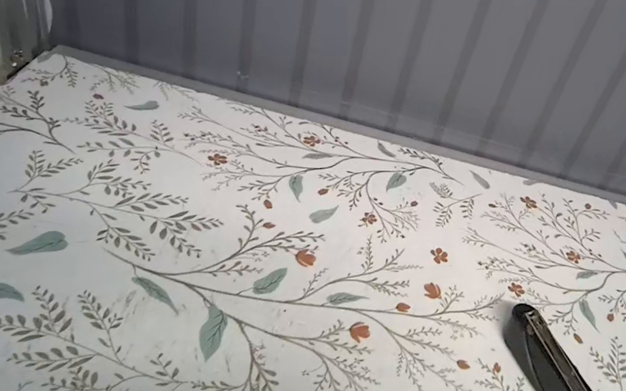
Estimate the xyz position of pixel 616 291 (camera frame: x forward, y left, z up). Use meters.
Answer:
(0.449, -0.291, -0.089)

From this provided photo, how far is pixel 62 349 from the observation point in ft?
1.18

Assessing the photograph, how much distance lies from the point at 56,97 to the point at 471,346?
410mm

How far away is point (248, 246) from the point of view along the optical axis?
432mm

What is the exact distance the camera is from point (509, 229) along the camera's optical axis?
1.605ft

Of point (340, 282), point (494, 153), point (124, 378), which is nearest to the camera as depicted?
point (124, 378)

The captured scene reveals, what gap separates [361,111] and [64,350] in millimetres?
362

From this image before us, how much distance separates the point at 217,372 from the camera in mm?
357

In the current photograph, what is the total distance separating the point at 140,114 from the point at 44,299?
196 mm

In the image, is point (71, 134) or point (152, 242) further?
point (71, 134)

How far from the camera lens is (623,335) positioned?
412mm

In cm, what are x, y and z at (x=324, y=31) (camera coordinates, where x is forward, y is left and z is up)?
(55.5, -1.6, 16.1)

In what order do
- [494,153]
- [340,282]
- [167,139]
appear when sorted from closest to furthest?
[340,282] → [167,139] → [494,153]

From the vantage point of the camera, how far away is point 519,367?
38.0 cm

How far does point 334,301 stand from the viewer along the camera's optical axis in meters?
0.41

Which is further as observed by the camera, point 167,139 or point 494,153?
point 494,153

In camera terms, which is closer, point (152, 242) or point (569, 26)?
point (152, 242)

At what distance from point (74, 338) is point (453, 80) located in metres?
0.40

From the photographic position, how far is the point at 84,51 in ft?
2.05

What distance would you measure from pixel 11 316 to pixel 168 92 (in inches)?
9.79

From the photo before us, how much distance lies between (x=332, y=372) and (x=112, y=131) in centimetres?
28.2

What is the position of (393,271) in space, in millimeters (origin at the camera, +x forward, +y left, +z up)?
(433, -70, -60)

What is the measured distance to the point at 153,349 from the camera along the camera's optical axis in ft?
1.20
